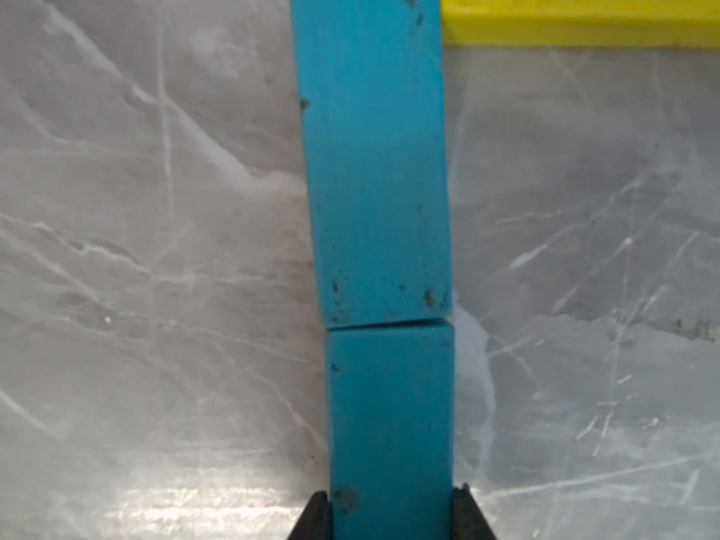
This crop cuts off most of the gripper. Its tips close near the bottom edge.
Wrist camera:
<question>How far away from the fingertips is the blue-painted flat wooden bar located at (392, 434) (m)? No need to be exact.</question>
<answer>0.02</answer>
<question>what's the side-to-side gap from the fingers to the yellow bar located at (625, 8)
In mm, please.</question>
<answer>48 right</answer>
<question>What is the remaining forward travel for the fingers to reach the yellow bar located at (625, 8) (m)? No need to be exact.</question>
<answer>0.03</answer>
